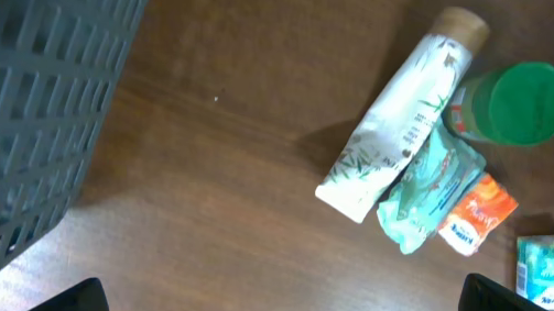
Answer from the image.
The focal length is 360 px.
> To put the grey basket at 34,30 dead centre, is aiming the camera a bit more to the right the correct fix?
no
> If I add a logo on one half, which half keeps it off the part of the grey basket at 34,30, right or left?
right
> If the photo were rotated 360 degrees, which side would the lid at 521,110 end up on, left or right?
right
> Which side of the frame should the arm head for if it wants to avoid the lid: right or left?
left
